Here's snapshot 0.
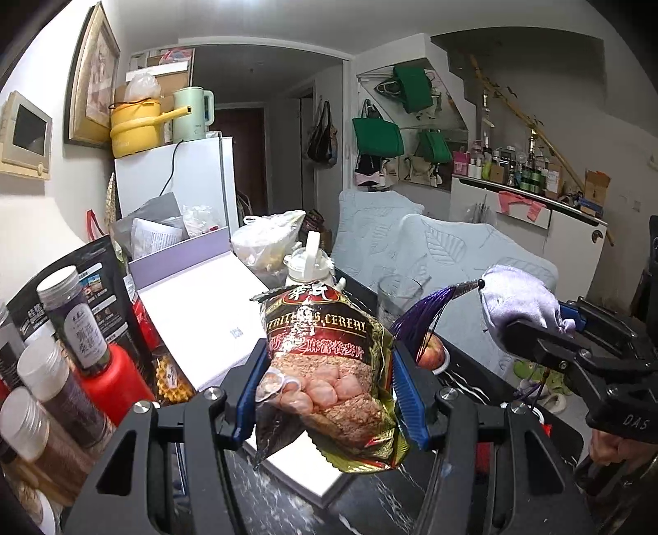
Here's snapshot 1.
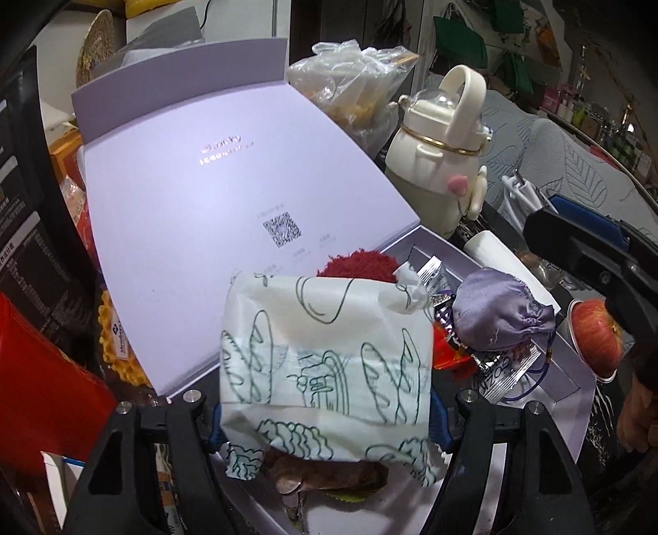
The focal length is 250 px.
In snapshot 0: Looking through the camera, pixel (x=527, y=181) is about one hundred eleven centimetres away.
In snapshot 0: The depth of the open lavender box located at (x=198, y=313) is thirty-eight centimetres.
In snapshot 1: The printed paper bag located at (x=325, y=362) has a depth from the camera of eight centimetres.
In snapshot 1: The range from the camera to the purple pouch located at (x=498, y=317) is thirteen centimetres.
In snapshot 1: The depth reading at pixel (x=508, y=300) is thirteen centimetres.
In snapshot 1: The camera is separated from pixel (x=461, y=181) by nineteen centimetres.
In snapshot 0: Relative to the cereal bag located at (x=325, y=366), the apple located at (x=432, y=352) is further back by twenty-six centimetres.
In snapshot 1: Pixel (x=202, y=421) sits seven centimetres from the camera.
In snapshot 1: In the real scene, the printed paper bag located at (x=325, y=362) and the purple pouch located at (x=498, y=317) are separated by twelve centimetres, point to point.
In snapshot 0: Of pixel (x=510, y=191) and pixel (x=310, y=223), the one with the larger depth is pixel (x=310, y=223).
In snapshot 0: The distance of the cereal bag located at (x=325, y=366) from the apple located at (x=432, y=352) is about thirty-one centimetres.
